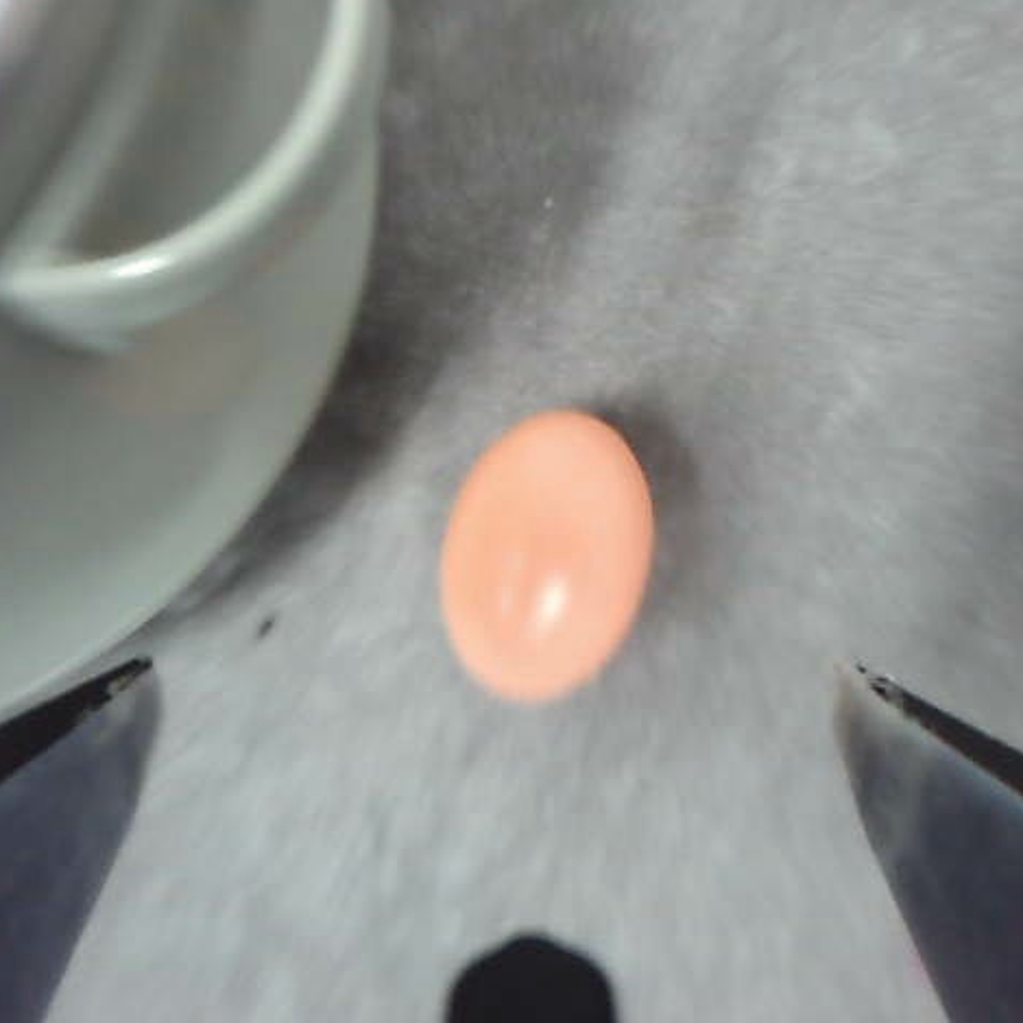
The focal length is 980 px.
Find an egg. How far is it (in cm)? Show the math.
Location: (548, 542)
Edge pixels: (506, 696), (586, 415)
Size in the image = √((586 − 506)² + (696 − 415)²) = 292 px
Real size ≈ 6.0 cm
Distance = focal length × real size / size in the image = 980 × 6.0 / 292 = 20.1 cm
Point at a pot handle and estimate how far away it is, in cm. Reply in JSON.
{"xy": [88, 304], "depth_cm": 12.3}
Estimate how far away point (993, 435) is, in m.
0.215
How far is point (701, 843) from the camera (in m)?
0.208
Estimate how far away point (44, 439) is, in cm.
14.4
